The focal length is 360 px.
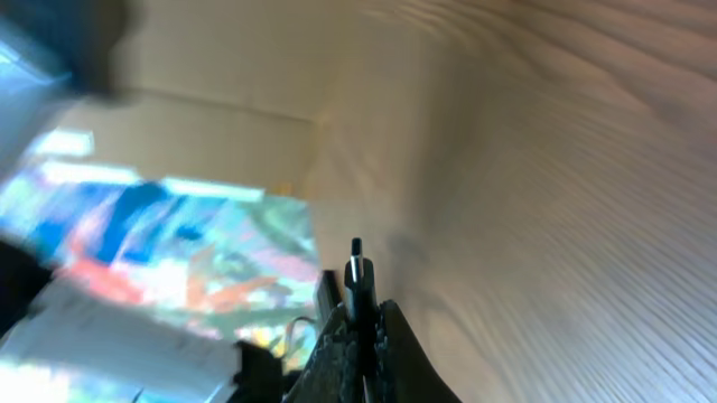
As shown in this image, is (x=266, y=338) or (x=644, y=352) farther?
(x=266, y=338)

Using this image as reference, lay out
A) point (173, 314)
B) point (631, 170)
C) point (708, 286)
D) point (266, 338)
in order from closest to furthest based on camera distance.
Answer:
1. point (708, 286)
2. point (631, 170)
3. point (173, 314)
4. point (266, 338)

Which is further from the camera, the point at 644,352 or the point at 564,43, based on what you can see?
the point at 564,43

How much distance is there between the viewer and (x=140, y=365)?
0.334m

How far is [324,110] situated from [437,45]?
46.9cm

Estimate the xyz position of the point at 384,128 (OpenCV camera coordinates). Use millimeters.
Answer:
(40, -96, 486)

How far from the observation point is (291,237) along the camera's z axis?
1012mm

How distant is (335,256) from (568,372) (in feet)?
1.454

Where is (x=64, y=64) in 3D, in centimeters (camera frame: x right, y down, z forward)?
(-18.3, -8.5, 22.6)

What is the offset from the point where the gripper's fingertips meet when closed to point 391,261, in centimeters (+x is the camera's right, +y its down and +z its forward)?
(4.2, 3.6, 32.2)

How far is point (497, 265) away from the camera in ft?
0.846

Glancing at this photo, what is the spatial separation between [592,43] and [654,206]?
4.05 inches

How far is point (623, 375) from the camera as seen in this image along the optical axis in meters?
0.171

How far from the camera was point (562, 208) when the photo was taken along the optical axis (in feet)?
0.703

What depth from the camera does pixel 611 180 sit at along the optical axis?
18.9 cm

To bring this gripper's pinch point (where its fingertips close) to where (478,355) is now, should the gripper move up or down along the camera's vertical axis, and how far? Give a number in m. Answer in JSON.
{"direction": "down", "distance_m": 0.079}

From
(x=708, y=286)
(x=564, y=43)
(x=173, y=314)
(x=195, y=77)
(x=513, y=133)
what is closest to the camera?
(x=708, y=286)

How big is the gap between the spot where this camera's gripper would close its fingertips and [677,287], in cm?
15.2

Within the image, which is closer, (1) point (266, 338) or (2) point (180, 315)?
(2) point (180, 315)

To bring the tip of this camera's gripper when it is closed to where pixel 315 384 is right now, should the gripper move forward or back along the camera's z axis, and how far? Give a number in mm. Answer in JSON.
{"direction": "back", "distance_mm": 34}

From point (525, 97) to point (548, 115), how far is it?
1.04 inches

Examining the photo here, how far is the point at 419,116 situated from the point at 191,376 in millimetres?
356

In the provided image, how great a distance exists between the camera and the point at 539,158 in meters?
0.235

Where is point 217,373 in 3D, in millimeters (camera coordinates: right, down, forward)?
(-144, 183, 379)

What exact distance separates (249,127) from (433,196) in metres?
0.580

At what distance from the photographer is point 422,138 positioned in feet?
1.257

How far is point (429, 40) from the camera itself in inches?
15.60
